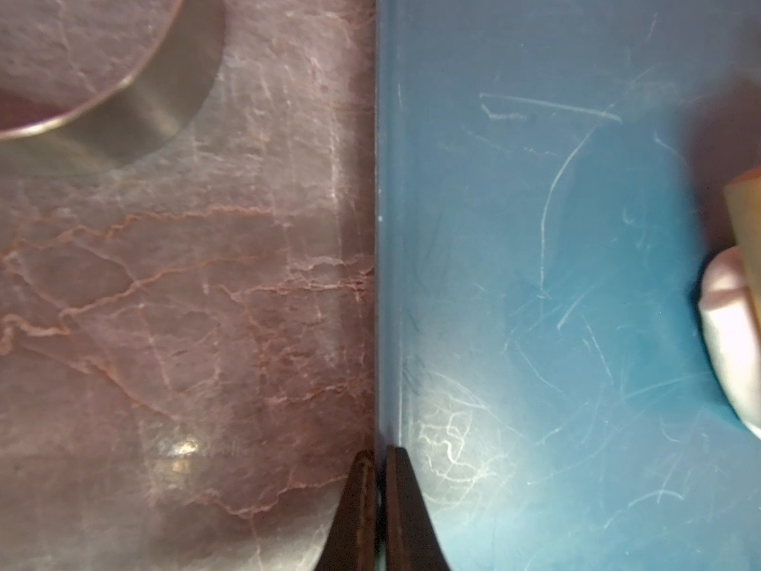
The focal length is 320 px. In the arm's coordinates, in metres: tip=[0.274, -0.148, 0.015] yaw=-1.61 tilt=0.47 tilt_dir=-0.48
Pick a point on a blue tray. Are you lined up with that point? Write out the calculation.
Blue tray: at (572, 122)
Going straight down, the gripper lands at: (379, 459)
Offset right in the image ≈ 0.060 m
Offset up in the image ≈ 0.097 m
Image right, in the arm's axes = (cos(yaw), sin(yaw)) = (cos(-1.61), sin(-1.61)) = (-0.039, -0.999)
Image up, in the arm's axes = (-sin(yaw), cos(yaw)) = (0.999, -0.039)
Move = offset right * image right + offset up * image up = 0.060 * (-0.039, -0.999) + 0.097 * (0.999, -0.039) = (0.095, -0.064) m
New position = tip + move = (0.274, -0.148) + (0.095, -0.064) = (0.369, -0.212) m
Distance to move = sqrt(0.095^2 + (-0.064)^2) = 0.115 m
Lined up (within 0.02 m)? 0.115 >= 0.02, so no
